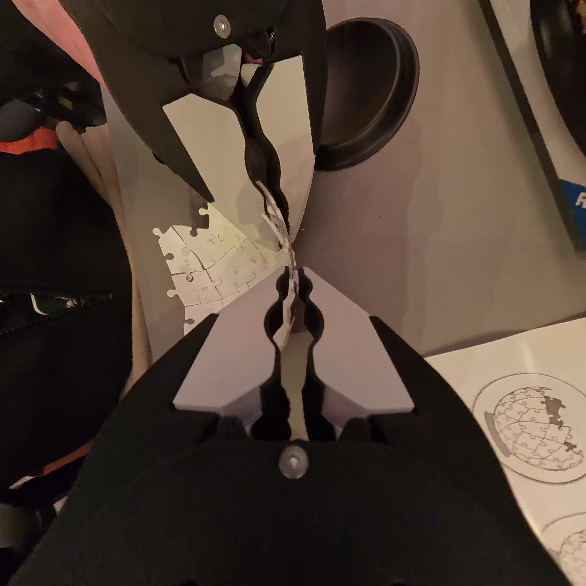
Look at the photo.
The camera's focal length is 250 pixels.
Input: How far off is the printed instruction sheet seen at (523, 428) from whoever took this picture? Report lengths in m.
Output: The z-distance from the camera to the printed instruction sheet seen at (523, 428) is 0.123 m.
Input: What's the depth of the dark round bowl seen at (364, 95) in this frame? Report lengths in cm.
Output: The camera is separated from the dark round bowl seen at (364, 95) by 14.5 cm.
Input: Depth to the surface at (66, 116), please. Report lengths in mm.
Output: The surface at (66, 116) lies at roughly 644 mm from the camera.
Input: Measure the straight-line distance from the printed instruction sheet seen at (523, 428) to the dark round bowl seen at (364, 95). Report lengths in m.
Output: Going straight from the printed instruction sheet seen at (523, 428) to the dark round bowl seen at (364, 95) covers 0.200 m.
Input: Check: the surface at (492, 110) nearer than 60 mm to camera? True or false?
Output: false
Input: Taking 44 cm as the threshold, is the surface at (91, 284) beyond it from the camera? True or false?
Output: false
